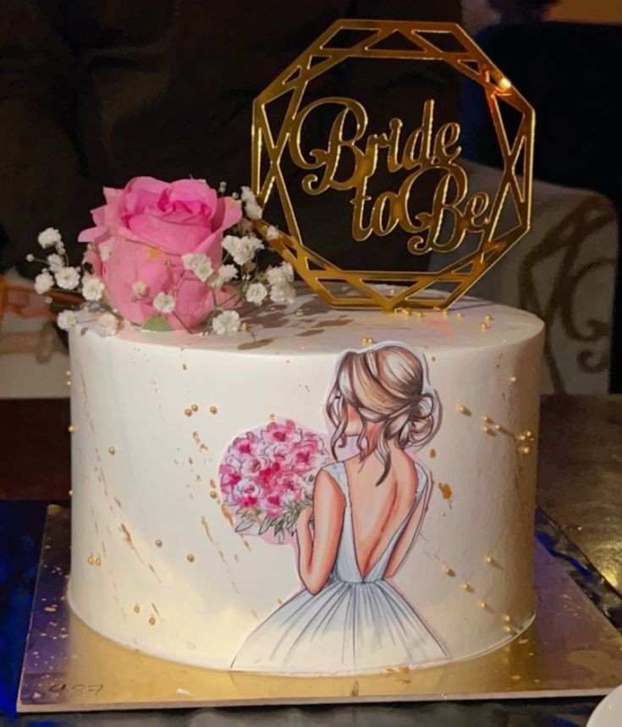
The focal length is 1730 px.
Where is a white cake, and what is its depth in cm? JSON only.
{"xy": [255, 578], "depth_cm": 64.5}
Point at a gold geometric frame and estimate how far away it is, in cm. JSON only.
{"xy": [506, 184], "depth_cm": 69.3}
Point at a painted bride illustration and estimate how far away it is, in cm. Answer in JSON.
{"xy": [348, 519], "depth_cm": 64.0}
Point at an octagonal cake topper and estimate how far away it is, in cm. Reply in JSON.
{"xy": [399, 164], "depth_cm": 67.7}
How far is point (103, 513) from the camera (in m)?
0.670
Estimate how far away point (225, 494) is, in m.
0.641
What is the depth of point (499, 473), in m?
0.665
